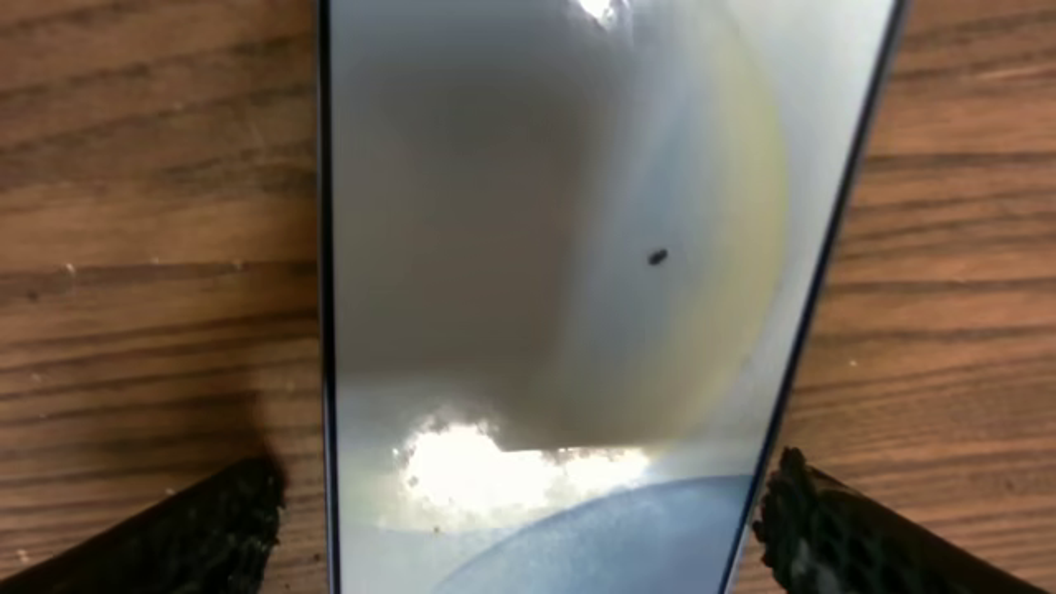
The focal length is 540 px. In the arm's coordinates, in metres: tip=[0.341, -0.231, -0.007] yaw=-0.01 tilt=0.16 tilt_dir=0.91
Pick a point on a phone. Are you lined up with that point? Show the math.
Phone: at (591, 150)
Spot straight below the gripper: (523, 485)
Error right in the picture ≈ 0.009 m
Error up in the picture ≈ 0.057 m
Picture right, in the arm's axes = (cos(yaw), sin(yaw)) = (cos(-0.01), sin(-0.01)) = (1.000, -0.010)
Picture up, in the arm's axes = (-sin(yaw), cos(yaw)) = (0.010, 1.000)
Move = error right × picture right + error up × picture up = 0.009 × (1.000, -0.010) + 0.057 × (0.010, 1.000) = (0.010, 0.057) m
Goal = tip + move = (0.341, -0.231) + (0.010, 0.057) = (0.351, -0.174) m
Length of the move = √(0.010² + 0.057²) = 0.058 m
Lined up (within 0.02 m)? 0.058 ≥ 0.02, so no
